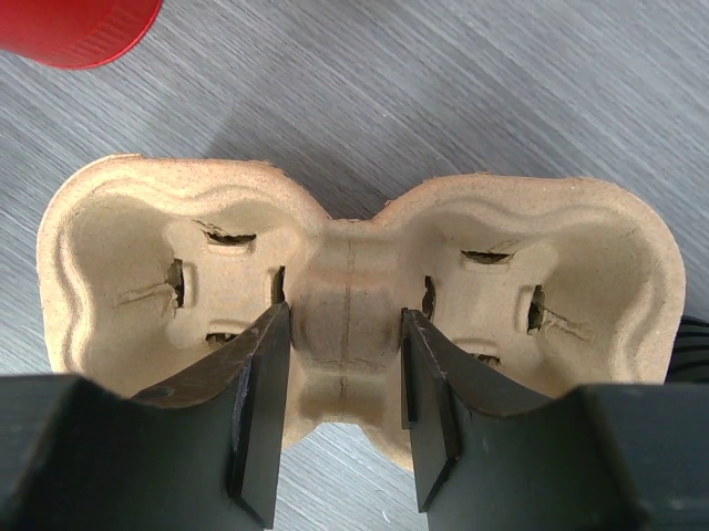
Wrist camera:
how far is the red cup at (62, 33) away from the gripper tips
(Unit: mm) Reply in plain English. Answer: Straight-line range from the fingertips to the red cup at (62, 33): 170 millimetres.
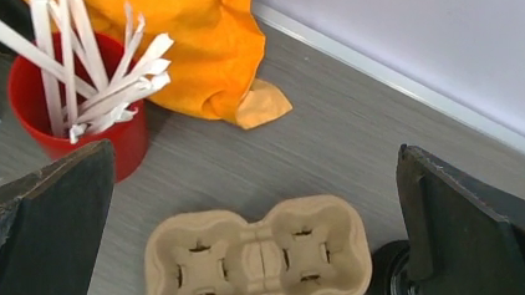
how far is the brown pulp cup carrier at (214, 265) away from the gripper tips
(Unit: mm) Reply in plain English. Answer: Straight-line range from the fingertips to the brown pulp cup carrier at (214, 265): 370 millimetres.
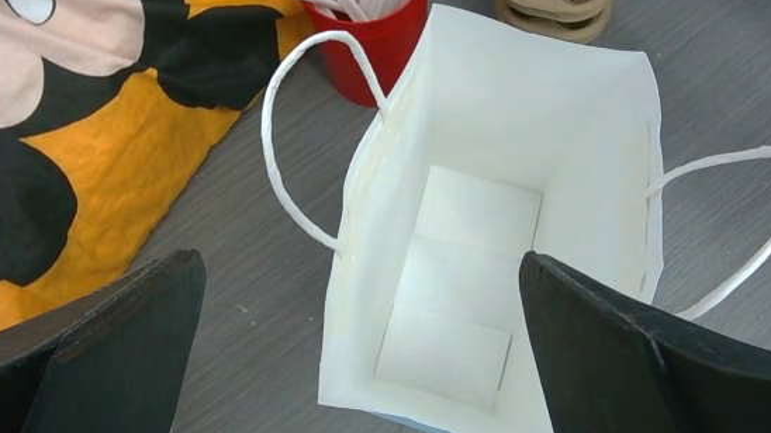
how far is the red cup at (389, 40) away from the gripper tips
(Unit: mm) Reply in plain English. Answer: Straight-line range from the fingertips to the red cup at (389, 40): 341 millimetres.
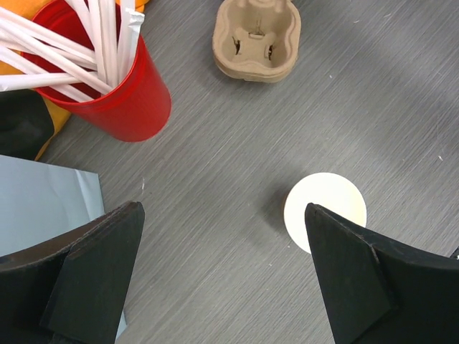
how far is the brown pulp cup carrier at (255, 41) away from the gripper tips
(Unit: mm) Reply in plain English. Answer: Straight-line range from the fingertips to the brown pulp cup carrier at (255, 41): 312 millimetres.
